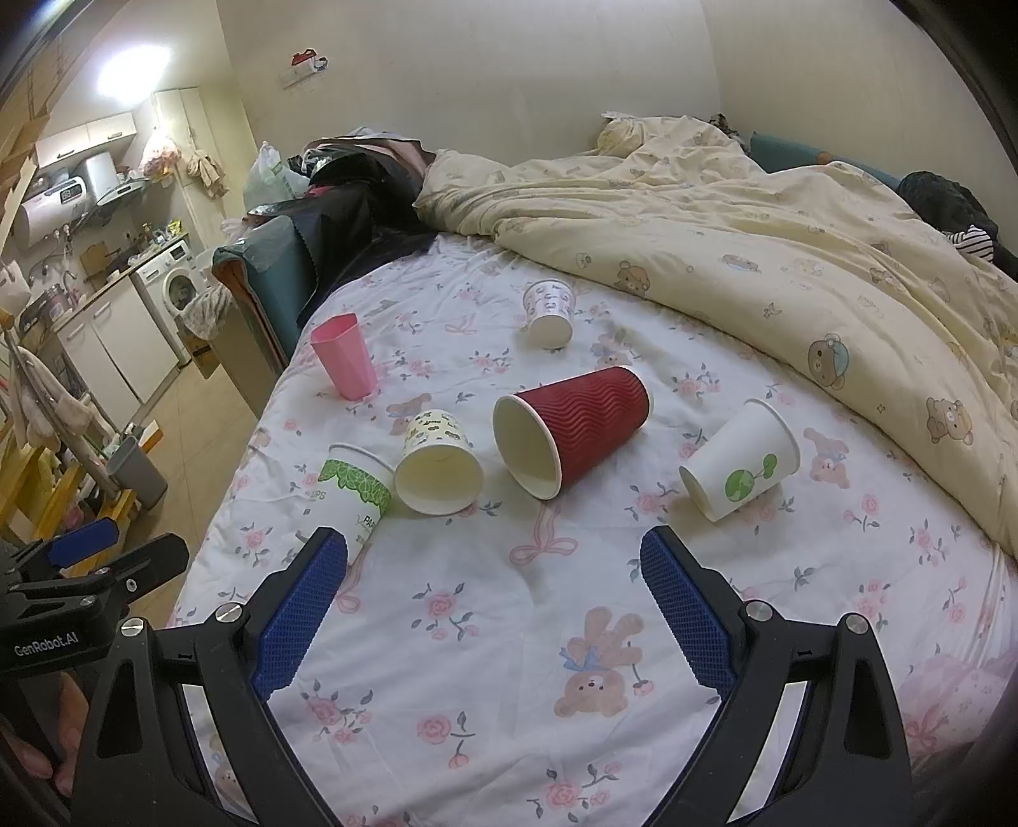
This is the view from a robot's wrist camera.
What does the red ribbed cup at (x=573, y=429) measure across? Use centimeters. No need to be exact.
~8 cm
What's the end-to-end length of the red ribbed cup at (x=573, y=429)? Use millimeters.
~136 mm
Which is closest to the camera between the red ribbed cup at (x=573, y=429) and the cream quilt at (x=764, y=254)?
the red ribbed cup
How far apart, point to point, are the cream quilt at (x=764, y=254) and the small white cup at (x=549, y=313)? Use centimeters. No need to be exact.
~33 cm
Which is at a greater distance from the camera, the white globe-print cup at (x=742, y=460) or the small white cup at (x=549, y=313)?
the small white cup
